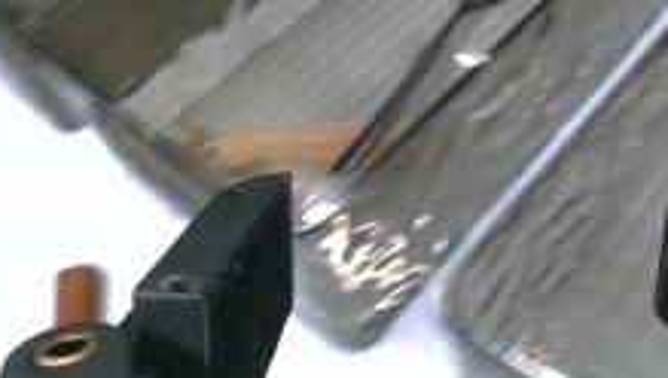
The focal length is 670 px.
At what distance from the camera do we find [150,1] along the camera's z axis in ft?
0.919

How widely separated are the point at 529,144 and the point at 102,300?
0.565 ft

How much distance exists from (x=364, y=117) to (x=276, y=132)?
39 mm

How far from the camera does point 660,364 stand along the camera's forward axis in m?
0.200

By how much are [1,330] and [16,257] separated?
3.3 cm

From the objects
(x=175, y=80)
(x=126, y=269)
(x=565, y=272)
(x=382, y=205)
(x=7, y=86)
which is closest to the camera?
(x=382, y=205)

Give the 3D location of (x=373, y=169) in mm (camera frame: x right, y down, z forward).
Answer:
(11, -5, 177)

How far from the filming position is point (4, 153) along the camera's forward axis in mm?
331

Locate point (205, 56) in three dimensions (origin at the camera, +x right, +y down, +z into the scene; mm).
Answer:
(-58, -62, 313)

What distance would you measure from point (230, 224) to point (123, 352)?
2.2 centimetres

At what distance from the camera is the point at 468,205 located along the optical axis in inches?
9.18

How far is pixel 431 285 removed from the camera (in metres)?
0.236

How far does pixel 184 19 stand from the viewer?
296 millimetres

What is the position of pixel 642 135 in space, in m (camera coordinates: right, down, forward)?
(0.106, -0.018, 0.218)

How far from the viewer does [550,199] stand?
17.6cm

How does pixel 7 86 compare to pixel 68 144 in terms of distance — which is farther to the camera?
pixel 7 86

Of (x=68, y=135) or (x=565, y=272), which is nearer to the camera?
(x=565, y=272)

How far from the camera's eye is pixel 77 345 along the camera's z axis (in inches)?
2.69

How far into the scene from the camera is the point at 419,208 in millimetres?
206

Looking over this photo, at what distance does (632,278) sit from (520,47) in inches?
3.51

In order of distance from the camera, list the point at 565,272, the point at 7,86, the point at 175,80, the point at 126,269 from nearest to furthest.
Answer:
the point at 565,272
the point at 126,269
the point at 175,80
the point at 7,86

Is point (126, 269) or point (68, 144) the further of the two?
point (68, 144)

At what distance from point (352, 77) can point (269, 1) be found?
2.30 inches
